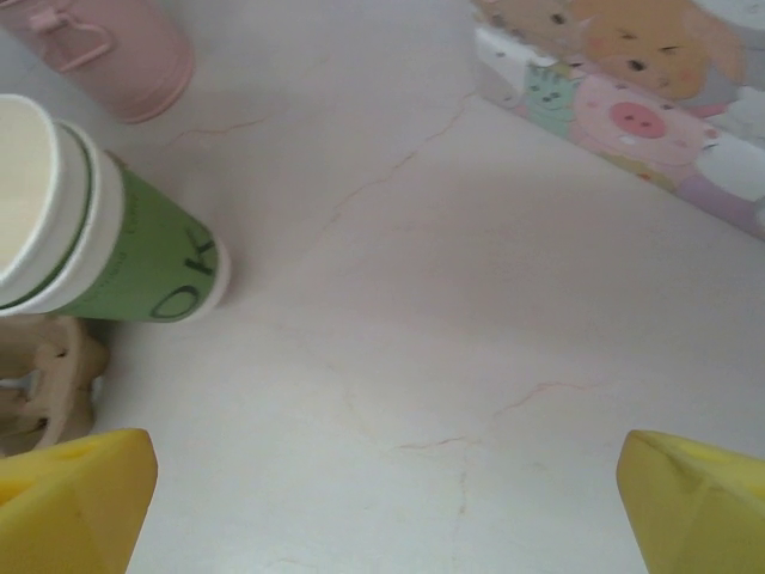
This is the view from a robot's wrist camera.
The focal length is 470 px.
A helper must lay a rope straight from the camera to one object. Which requires the longest rope, the outer cup at pixel [145, 262] or the brown pulp cup carrier at pixel [49, 347]? Answer in JSON.
Answer: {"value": "the brown pulp cup carrier"}
If both were identical tools, which would look smaller to this wrist camera, the brown pulp cup carrier at pixel [49, 347] or the outer cup at pixel [145, 262]? Answer in JSON.
Answer: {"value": "the brown pulp cup carrier"}
Seen from the wrist camera, if a straight sideways move brings the gripper against the outer cup at pixel [145, 262], which side of the outer cup at pixel [145, 262], left or right, stays untouched? Answer in JSON.
Answer: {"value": "left"}
If someone blew on the brown pulp cup carrier at pixel [49, 347] from the side facing away from the middle of the photo, which way would it drift in the image, right or left? Answer in JSON.
Answer: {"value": "right"}
Which side of the image is free of the outer cup at pixel [145, 262], left or right? Answer in JSON.
Answer: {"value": "right"}
Suppose a grasp at the current spot misses the brown pulp cup carrier at pixel [49, 347]. Seen from the camera, which side of the brown pulp cup carrier at pixel [49, 347] did the empty grasp land on, left or right? Answer in JSON.
Answer: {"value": "right"}
